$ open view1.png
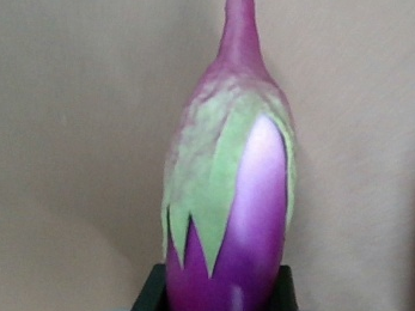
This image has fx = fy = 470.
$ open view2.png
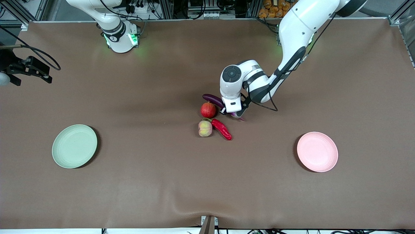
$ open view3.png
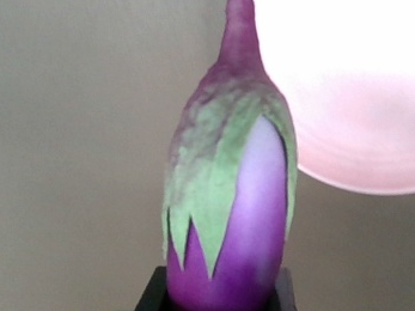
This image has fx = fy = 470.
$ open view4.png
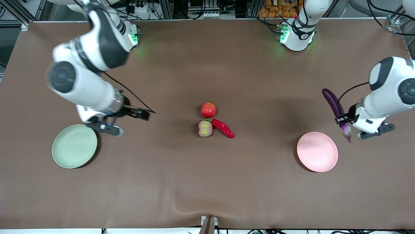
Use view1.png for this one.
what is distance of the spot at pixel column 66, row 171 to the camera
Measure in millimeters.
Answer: roughly 184 millimetres
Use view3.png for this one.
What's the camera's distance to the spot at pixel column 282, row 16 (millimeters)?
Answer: roughly 289 millimetres
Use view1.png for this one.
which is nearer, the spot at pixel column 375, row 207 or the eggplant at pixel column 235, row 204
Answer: the eggplant at pixel column 235, row 204
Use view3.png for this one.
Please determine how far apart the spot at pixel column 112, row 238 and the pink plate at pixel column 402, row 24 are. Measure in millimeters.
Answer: roughly 259 millimetres
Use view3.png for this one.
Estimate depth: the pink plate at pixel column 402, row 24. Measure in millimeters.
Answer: roughly 281 millimetres
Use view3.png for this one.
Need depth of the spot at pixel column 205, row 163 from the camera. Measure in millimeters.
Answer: roughly 119 millimetres
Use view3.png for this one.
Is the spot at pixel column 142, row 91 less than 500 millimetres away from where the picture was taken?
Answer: yes
